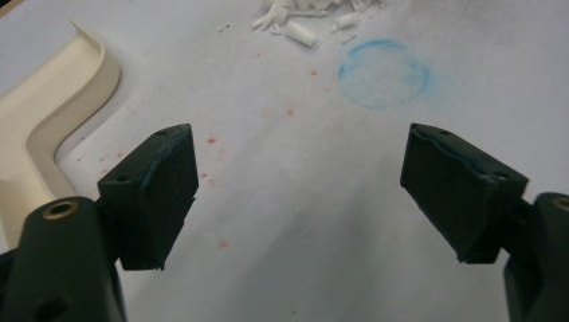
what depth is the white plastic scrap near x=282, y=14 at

Roughly 197 mm.

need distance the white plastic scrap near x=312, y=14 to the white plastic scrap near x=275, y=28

The distance is about 26 mm.

